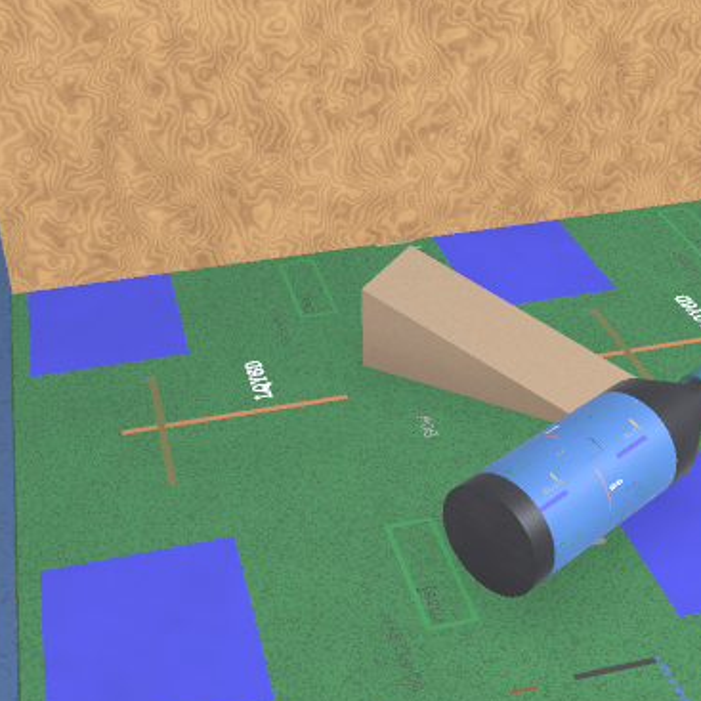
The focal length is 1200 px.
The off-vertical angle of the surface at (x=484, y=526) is 0°.
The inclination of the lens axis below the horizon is 33°.
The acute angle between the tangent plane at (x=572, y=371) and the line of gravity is 71°.
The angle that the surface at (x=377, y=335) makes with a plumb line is 0°.
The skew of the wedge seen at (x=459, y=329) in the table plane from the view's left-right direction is 30°.
